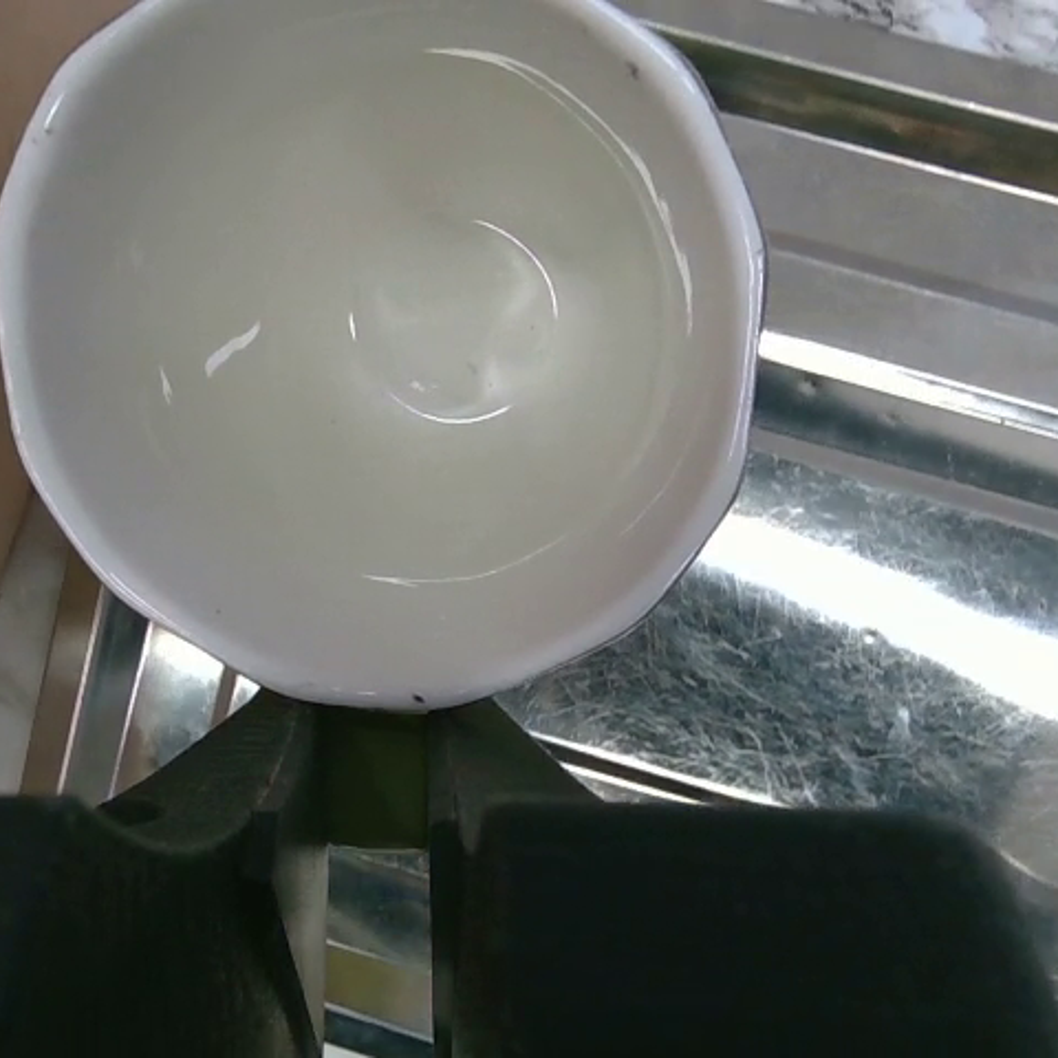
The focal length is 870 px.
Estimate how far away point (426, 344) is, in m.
0.107
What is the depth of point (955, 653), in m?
0.202
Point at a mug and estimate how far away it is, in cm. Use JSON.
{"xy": [378, 292], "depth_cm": 10.7}
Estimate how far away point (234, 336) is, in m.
0.104
